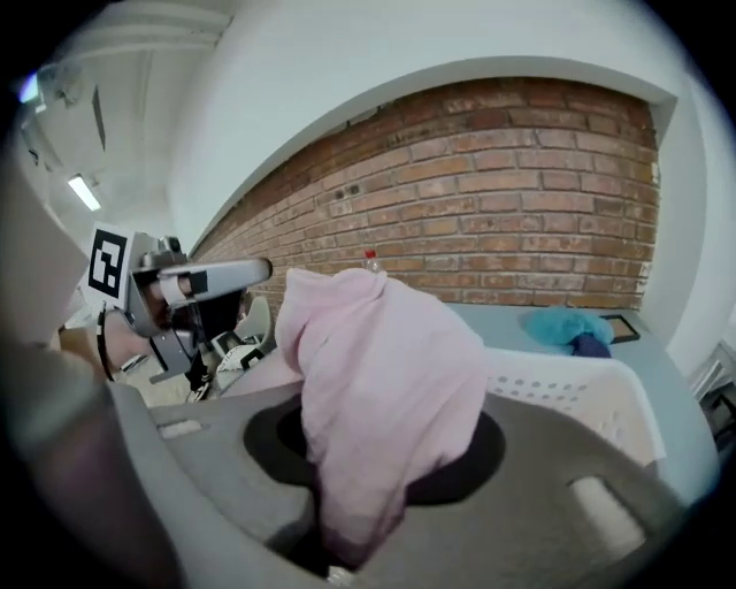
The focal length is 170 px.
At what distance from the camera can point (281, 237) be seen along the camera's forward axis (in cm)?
90.2

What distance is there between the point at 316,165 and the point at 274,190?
0.334m

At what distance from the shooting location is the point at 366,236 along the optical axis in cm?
65.3

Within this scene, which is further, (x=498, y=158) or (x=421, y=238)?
(x=421, y=238)

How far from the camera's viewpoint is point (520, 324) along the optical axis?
1.363 feet

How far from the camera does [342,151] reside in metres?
0.536

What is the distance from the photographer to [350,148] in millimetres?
520

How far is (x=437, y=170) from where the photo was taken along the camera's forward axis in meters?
0.440

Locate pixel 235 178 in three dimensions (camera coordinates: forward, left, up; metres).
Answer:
(0.690, 0.723, 0.587)

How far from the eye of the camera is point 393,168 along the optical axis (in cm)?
49.4

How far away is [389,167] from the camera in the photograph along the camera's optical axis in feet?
1.634

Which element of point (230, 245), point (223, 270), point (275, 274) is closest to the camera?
point (223, 270)

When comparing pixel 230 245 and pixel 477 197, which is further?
pixel 230 245

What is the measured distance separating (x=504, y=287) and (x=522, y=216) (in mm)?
225

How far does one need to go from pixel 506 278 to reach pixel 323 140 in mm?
823

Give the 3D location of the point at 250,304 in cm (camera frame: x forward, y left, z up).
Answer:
(152.6, 120.8, -14.5)

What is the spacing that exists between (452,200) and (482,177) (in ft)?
0.359
